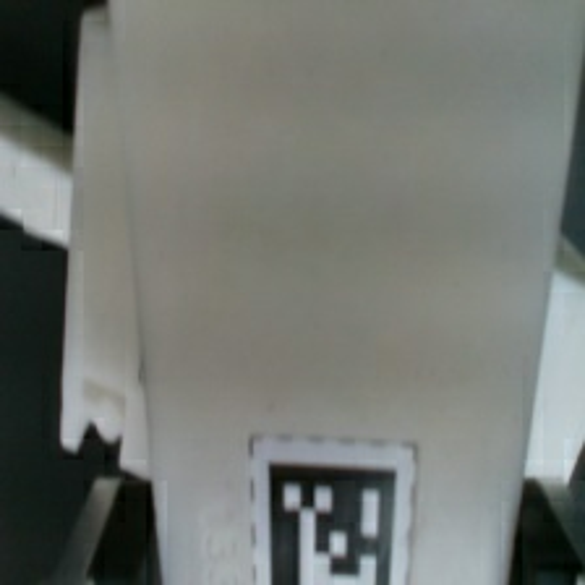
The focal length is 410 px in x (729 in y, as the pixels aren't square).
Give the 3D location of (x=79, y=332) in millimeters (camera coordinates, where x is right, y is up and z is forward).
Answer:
(-52, -6, 99)

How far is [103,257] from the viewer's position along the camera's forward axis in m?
0.096

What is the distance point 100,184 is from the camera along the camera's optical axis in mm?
94

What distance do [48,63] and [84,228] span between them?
0.146m

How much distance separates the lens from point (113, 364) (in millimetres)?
100

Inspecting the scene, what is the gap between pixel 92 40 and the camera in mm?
87

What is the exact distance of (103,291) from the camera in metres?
0.097

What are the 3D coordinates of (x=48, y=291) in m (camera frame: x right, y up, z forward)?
(-0.133, -0.001, 0.222)

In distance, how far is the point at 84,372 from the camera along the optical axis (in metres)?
0.100

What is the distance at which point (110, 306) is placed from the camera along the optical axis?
0.098 metres

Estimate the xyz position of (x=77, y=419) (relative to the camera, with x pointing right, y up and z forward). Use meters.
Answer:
(-0.055, -0.018, 0.103)

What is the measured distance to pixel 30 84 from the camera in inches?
8.22

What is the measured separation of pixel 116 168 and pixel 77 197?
0.034 ft

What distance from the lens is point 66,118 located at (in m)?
0.213
